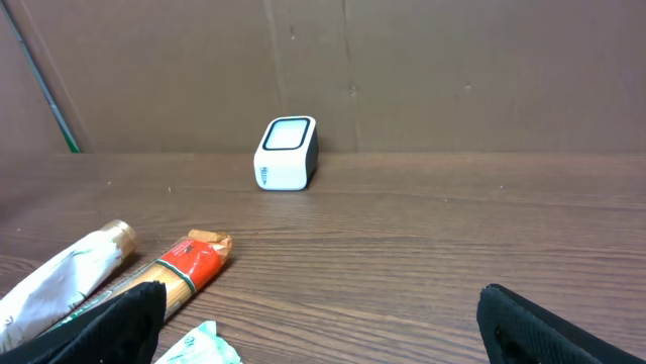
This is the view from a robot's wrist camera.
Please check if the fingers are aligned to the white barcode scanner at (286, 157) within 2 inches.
nope
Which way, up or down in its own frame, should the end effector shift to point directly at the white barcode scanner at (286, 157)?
down
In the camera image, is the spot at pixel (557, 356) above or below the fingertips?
below
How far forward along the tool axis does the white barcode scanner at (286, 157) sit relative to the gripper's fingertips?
41.5 centimeters
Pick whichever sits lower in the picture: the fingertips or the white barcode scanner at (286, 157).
the fingertips
